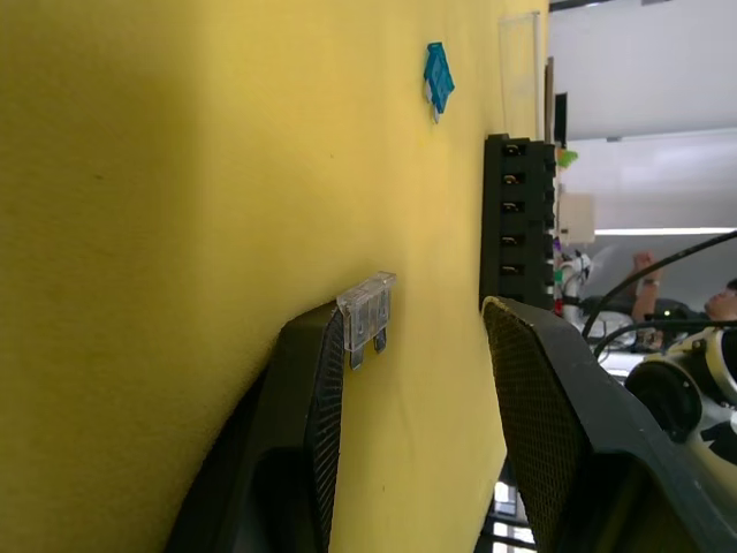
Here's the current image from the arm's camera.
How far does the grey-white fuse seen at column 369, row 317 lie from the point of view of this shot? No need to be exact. About 10cm
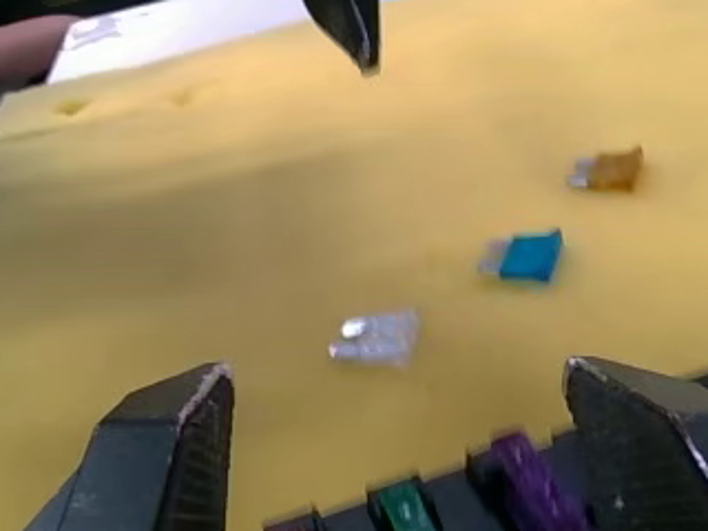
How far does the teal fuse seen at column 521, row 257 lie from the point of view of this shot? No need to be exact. About 21cm
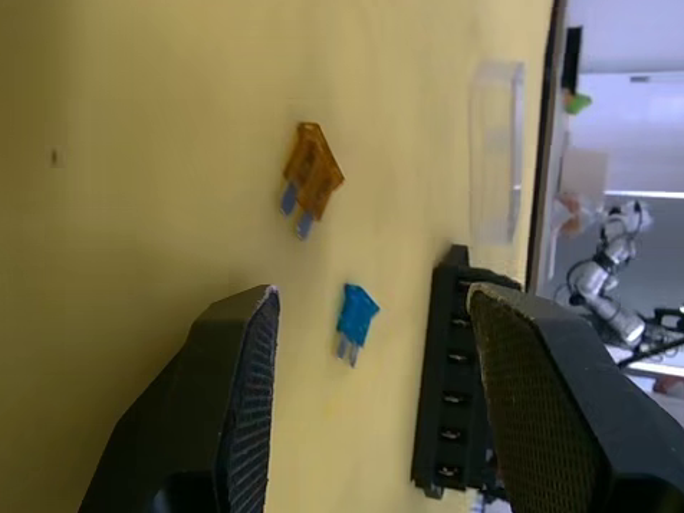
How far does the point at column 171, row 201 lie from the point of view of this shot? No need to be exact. About 8cm
